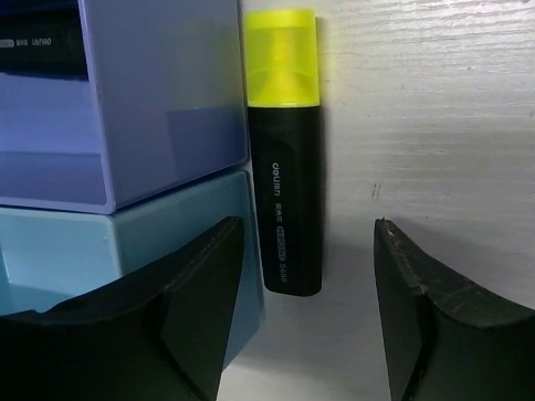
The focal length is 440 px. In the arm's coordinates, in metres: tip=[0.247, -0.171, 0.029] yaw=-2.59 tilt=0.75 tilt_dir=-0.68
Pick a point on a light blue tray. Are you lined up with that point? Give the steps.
Light blue tray: pixel (144, 253)
Where the gripper would land, going straight down: (317, 218)
Gap right in the image ~ -0.034 m
Gap up in the image ~ 0.001 m
Image right, in the arm's axes = (cos(yaw), sin(yaw)) = (cos(-2.59), sin(-2.59)) = (-0.852, -0.524)
Image up, in the arm's axes = (-sin(yaw), cos(yaw)) = (0.524, -0.852)
Move = gap right * image right + gap up * image up = -0.034 * (-0.852, -0.524) + 0.001 * (0.524, -0.852) = (0.029, 0.017) m
Goal = tip + move = (0.247, -0.171) + (0.029, 0.017) = (0.276, -0.154) m
Length of the move = sqrt(0.029**2 + 0.017**2) = 0.034 m
Lined up (within 0.02 m)? 0.034 >= 0.02, so no
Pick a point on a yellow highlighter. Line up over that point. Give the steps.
Yellow highlighter: pixel (284, 146)
Where the gripper would land, going straight down: (317, 218)
Gap right in the image ~ -0.009 m
Gap up in the image ~ 0.027 m
Image right, in the arm's axes = (cos(yaw), sin(yaw)) = (cos(-2.59), sin(-2.59)) = (-0.852, -0.524)
Image up, in the arm's axes = (-sin(yaw), cos(yaw)) = (0.524, -0.852)
Move = gap right * image right + gap up * image up = -0.009 * (-0.852, -0.524) + 0.027 * (0.524, -0.852) = (0.022, -0.018) m
Goal = tip + move = (0.247, -0.171) + (0.022, -0.018) = (0.269, -0.189) m
Length of the move = sqrt(0.022**2 + (-0.018)**2) = 0.028 m
Lined up already (within 0.02 m)? 0.028 >= 0.02, so no
